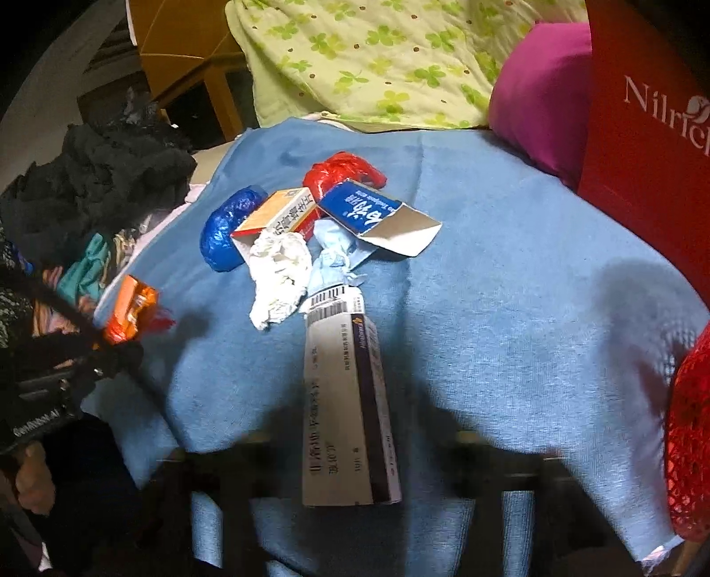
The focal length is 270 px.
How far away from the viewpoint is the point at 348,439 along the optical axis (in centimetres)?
11.5

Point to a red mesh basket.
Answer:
[690, 444]

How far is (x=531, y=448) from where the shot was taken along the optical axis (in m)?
0.11

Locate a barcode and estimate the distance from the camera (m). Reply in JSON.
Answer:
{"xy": [328, 310], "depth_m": 0.159}

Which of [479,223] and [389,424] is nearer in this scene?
[389,424]

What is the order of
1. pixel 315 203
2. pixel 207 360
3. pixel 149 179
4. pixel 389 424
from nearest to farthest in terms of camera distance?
pixel 389 424 → pixel 207 360 → pixel 315 203 → pixel 149 179

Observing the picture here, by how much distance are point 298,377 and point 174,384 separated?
11.6 cm

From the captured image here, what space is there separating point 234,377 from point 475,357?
0.524 ft

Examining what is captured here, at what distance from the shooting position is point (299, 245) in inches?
7.84

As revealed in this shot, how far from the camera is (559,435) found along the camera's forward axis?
0.10 meters

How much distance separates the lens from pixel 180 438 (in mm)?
147

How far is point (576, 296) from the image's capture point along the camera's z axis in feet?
0.50

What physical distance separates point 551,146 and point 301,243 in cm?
37.7

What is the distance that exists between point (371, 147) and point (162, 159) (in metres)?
0.56

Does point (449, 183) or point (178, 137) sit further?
point (178, 137)

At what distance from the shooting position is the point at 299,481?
0.12 meters

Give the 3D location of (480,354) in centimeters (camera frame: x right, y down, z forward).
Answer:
(6.9, 2.4, 14.4)

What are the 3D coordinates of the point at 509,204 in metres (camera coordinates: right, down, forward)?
(0.160, -0.116, 0.243)

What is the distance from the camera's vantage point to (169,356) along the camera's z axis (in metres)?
0.20
